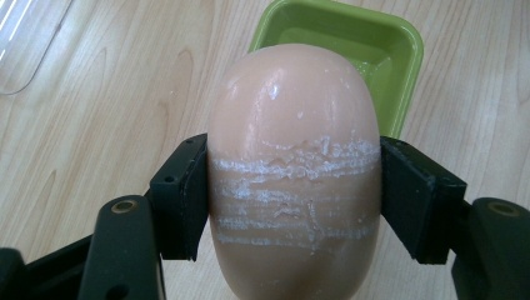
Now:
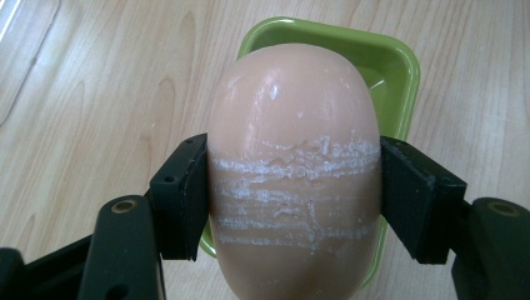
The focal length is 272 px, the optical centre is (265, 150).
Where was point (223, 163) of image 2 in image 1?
moved
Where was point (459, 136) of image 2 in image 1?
[455, 116]
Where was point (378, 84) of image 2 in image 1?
[383, 62]
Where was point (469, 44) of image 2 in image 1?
[470, 31]
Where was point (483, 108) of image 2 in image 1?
[479, 90]
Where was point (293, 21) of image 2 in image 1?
out of view
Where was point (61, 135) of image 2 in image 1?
[83, 98]
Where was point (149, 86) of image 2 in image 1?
[168, 56]
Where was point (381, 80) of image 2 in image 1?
[387, 58]
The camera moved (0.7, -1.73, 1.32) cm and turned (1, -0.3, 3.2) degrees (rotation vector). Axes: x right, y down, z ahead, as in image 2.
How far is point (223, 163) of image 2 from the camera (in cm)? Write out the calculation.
Match in image 1: it moved, so can't triangulate
Estimated depth ≈ 7.5 cm
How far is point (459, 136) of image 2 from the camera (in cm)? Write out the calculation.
Match in image 1: (455, 116)
Lens distortion: small
Corrected for the turn = (455, 116) rotated by (-1, 0.3, -3.2) degrees = (455, 110)
Shift in y = 110 - 136 = -26 px
Pixels from centre = 110 - 150 = -40 px
Depth = (focal length · move down - pixels from centre · move ahead) / shift = (272 · (-1.73) - (-40) · 1.32) / (-26) = (-470.56 - (-52.8)) / (-26) = -417.76 / (-26) = 16.1 cm
